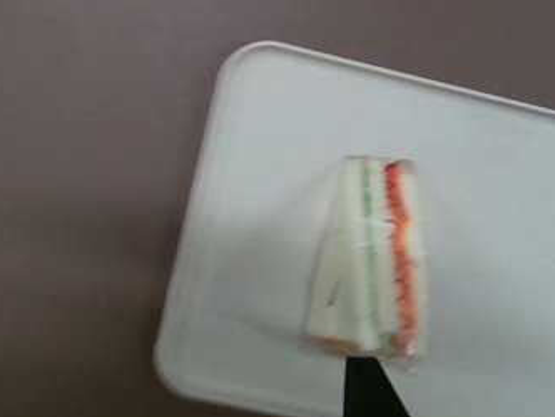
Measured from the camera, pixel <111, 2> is 0.43 meters away.
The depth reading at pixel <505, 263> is 0.50 meters.
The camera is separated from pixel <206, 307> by 0.48 meters.
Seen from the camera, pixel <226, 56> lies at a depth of 0.45 meters.
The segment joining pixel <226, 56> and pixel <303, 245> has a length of 0.15 meters.
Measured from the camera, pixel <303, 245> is 0.48 meters away.
